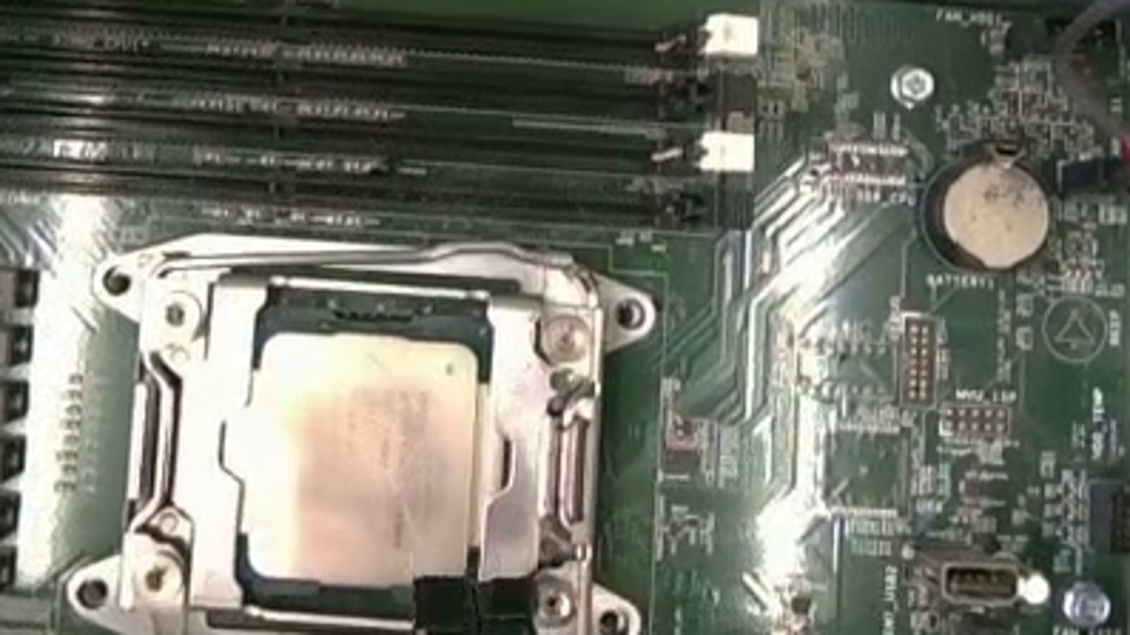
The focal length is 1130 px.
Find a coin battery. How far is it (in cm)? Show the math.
Position in the image: (991, 212)
Endpoints: (943, 167), (1034, 258)
Size in the image = sqrt((1034 - 943)^2 + (258 - 167)^2) = 129 px
Physical size ≈ 2.3 cm
Depth = focal length * physical size / size in the image = 1130 * 2.3 / 129 = 20.1 cm
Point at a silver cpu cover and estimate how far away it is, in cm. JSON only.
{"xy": [360, 277], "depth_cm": 20.5}
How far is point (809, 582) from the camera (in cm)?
20.6
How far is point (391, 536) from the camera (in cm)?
19.7
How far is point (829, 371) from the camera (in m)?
0.209
